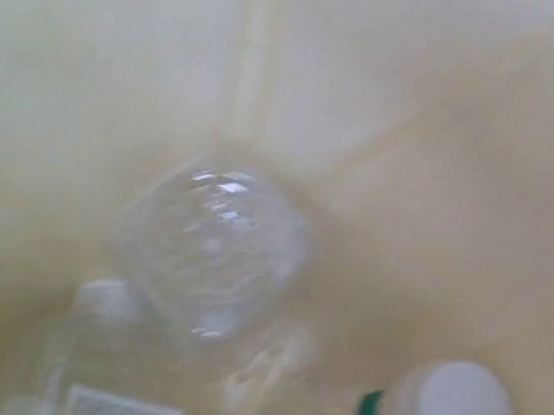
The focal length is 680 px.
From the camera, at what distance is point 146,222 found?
260 mm

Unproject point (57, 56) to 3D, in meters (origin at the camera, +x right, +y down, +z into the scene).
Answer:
(-0.059, -0.041, 0.200)

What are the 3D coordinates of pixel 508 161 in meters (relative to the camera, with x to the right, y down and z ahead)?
(0.067, -0.014, 0.191)

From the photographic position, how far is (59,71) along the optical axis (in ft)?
0.670

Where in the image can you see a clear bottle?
[208,244]

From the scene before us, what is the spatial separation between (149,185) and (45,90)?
54 mm

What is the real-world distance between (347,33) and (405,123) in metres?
0.034

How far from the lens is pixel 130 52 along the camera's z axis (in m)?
0.206

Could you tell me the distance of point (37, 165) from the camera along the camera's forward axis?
0.227 metres

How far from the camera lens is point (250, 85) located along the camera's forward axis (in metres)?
0.221

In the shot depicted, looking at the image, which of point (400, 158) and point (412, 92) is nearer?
point (412, 92)

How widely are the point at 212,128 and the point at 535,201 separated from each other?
0.358 feet

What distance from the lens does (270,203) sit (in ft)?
0.840

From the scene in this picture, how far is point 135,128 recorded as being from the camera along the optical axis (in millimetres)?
229

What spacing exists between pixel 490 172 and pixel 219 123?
0.301 ft

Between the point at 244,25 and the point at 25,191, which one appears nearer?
the point at 244,25

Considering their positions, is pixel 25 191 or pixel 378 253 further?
pixel 378 253

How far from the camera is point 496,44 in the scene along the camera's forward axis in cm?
16.9
